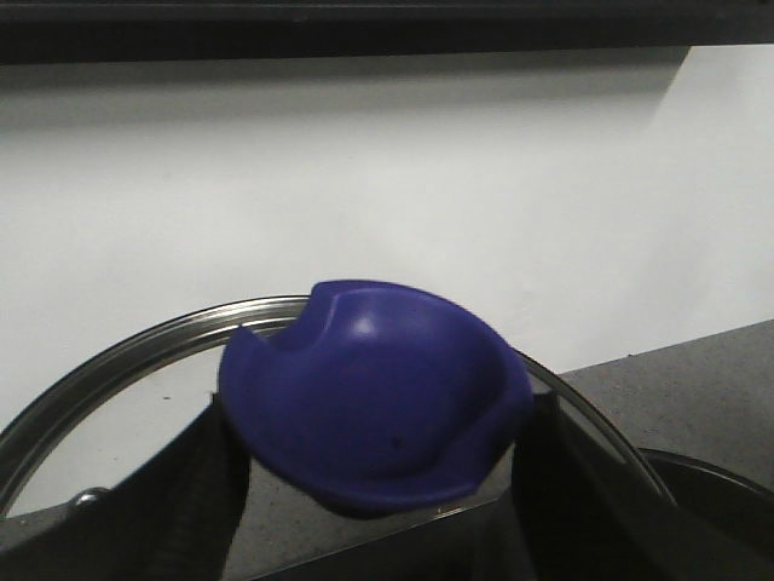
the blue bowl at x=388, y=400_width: 5.1cm
